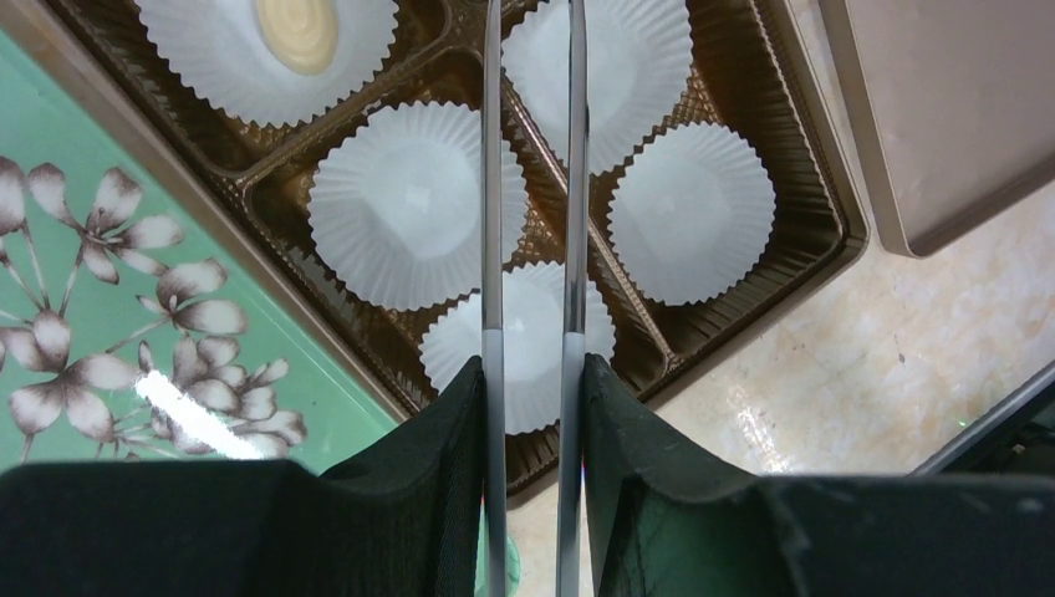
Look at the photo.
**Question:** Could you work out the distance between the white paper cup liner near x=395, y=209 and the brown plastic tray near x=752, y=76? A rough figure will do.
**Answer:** 6 inches

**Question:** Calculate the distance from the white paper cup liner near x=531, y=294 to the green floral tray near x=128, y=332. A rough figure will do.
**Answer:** 6 inches

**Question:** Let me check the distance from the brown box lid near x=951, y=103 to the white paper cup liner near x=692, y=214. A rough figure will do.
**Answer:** 6 inches

